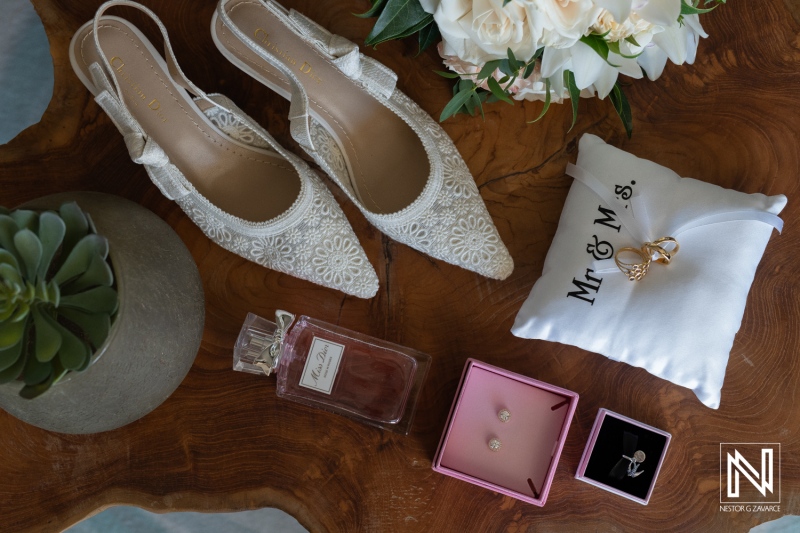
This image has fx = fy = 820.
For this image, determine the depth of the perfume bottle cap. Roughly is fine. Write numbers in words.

Fifty-one centimetres.

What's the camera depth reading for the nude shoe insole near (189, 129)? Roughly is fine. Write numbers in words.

Fifty-four centimetres.

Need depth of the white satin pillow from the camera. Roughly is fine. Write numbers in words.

Fifty centimetres.

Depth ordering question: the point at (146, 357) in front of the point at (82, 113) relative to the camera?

Yes.

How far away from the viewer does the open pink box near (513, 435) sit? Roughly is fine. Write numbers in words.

Fifty-two centimetres.

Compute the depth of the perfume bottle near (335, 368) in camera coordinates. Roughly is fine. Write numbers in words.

Fifty-three centimetres.

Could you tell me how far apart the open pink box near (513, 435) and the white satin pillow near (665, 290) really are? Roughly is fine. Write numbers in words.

Thirteen centimetres.

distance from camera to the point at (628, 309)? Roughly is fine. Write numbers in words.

Fifty-one centimetres.

